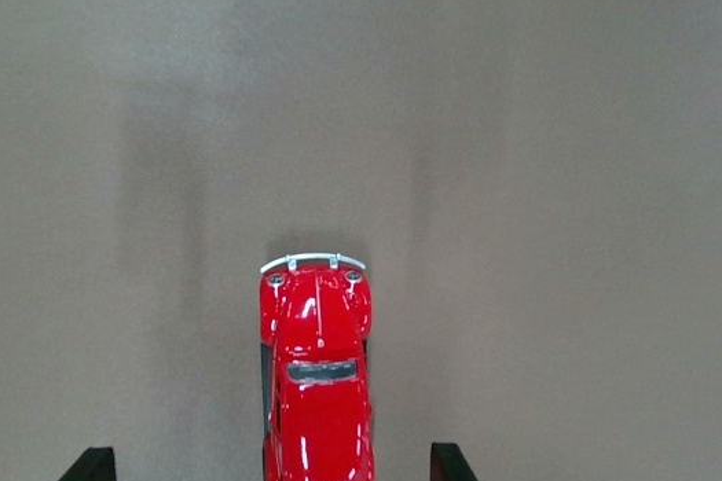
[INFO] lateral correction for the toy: Right.
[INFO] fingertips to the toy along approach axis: 4 cm.
